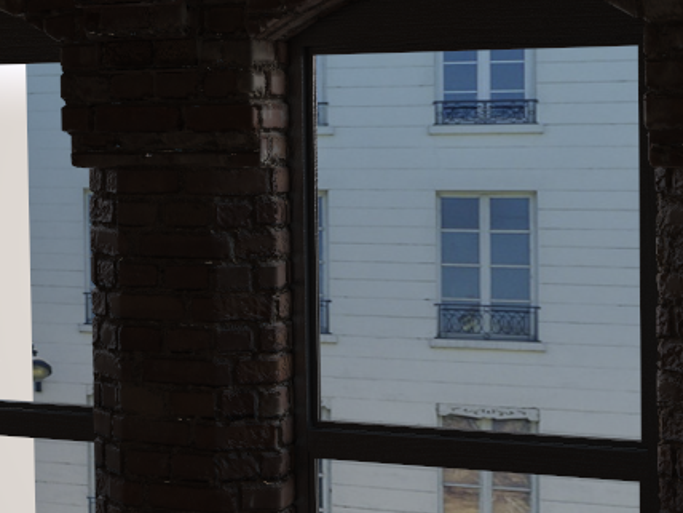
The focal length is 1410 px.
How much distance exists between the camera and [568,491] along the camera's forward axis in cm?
334

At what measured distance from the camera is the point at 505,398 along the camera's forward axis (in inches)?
134

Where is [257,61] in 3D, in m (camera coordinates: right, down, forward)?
(-0.20, -0.46, 3.36)

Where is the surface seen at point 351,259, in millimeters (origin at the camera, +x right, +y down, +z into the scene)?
(27, 7, 3537)

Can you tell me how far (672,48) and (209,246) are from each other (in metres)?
1.22

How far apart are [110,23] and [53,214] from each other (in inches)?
27.7

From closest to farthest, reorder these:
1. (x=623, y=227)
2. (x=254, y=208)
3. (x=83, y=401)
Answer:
(x=623, y=227) → (x=254, y=208) → (x=83, y=401)

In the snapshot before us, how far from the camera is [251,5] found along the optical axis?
3320 mm

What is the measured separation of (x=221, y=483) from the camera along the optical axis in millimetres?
3527

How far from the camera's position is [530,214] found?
11.0 feet

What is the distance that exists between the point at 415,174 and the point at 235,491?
2.92ft

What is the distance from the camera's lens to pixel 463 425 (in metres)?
3.46

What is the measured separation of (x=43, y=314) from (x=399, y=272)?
1043 millimetres

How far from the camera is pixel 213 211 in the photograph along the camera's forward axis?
11.4ft

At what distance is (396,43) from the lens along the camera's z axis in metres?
3.43

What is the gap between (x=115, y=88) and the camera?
3488mm

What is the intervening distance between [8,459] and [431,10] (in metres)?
1.71

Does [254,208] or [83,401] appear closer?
[254,208]

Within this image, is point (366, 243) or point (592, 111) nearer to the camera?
point (592, 111)

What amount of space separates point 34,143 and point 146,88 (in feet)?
1.85

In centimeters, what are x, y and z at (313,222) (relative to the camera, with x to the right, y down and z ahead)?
(-7, -8, 356)

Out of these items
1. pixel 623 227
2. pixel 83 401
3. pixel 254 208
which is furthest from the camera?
pixel 83 401

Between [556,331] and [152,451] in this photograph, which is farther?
[152,451]
